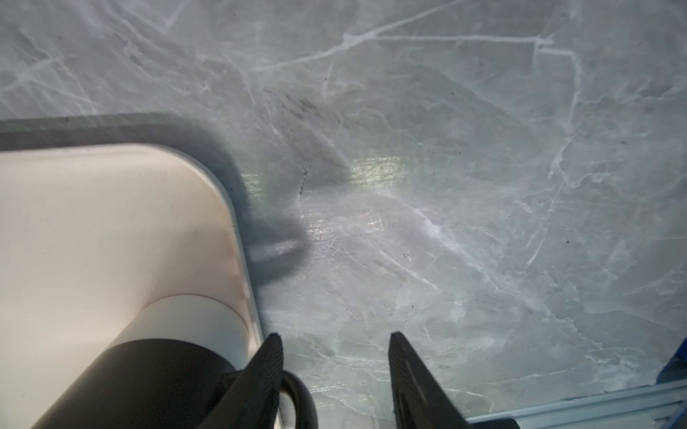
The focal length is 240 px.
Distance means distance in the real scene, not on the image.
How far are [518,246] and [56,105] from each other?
25.4 centimetres

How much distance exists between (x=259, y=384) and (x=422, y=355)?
0.542 ft

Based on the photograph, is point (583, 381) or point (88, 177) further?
point (583, 381)

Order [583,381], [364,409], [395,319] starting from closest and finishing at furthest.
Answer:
[395,319], [364,409], [583,381]

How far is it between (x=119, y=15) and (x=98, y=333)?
161 mm

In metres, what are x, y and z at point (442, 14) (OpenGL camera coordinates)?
(0.046, 0.079, -0.105)

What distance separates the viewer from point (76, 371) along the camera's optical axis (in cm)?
15.4

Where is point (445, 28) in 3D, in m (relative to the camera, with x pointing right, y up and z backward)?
(0.049, 0.074, -0.107)

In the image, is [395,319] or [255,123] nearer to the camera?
[255,123]

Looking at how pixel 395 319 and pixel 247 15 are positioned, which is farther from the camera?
pixel 395 319

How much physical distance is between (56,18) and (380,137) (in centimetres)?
13.6

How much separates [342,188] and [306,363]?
0.13 m

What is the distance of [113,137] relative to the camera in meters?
0.11

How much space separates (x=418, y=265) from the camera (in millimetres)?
156

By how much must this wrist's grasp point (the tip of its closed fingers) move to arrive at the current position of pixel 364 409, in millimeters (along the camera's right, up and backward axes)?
(26, -115, -116)

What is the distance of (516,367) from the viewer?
0.21 metres

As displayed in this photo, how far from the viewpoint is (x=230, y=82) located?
10.5 cm

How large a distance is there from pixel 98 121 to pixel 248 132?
6.3 cm

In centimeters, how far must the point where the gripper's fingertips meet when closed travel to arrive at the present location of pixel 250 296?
6.2

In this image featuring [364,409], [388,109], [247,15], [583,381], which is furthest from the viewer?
[583,381]

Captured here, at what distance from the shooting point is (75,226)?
0.12 metres

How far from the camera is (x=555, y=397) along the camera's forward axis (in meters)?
0.24

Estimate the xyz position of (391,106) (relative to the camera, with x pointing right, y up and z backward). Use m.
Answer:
(0.027, 0.046, -0.117)

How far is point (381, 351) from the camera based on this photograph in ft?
0.60

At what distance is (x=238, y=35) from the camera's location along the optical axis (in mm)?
99

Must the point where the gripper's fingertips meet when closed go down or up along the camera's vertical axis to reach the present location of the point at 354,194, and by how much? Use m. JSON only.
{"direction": "up", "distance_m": 0.057}

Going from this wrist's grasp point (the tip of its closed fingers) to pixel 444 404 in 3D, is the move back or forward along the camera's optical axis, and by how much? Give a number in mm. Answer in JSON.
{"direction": "back", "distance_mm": 33}
